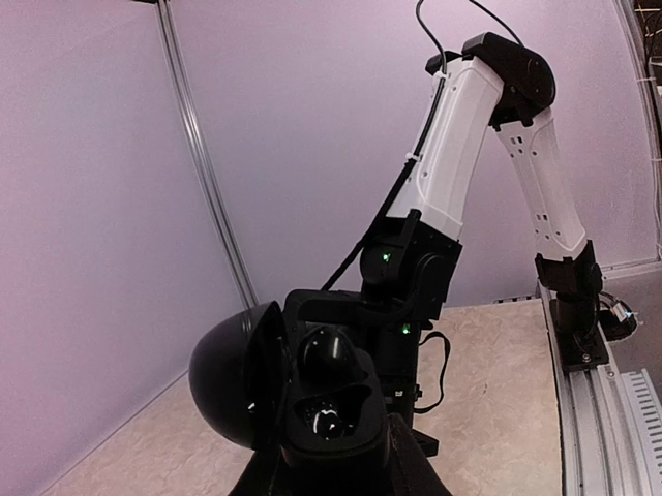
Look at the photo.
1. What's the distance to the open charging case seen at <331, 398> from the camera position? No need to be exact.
8 centimetres
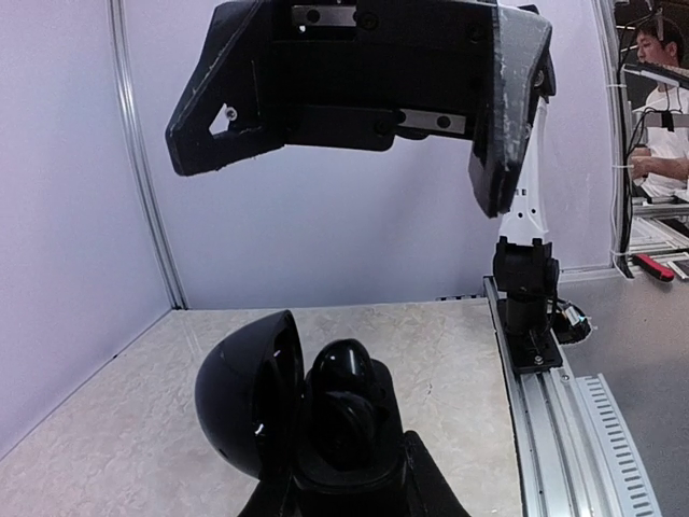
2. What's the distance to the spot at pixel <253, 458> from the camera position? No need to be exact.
7 centimetres
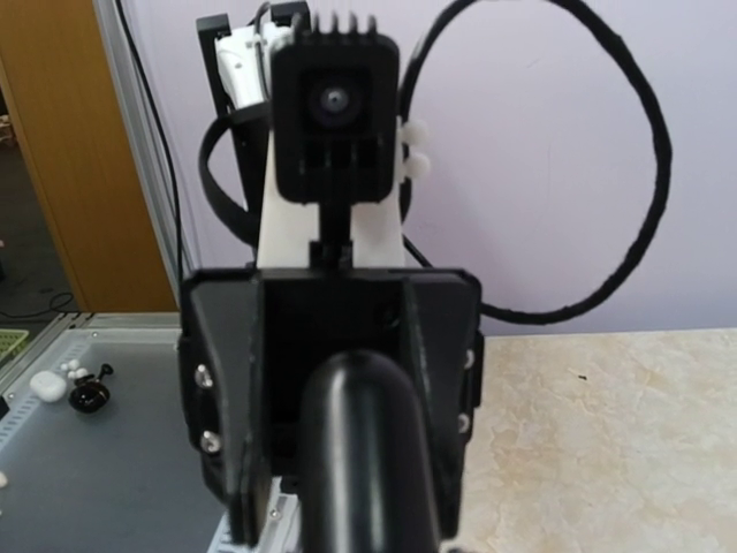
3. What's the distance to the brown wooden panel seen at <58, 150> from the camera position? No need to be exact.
142 centimetres
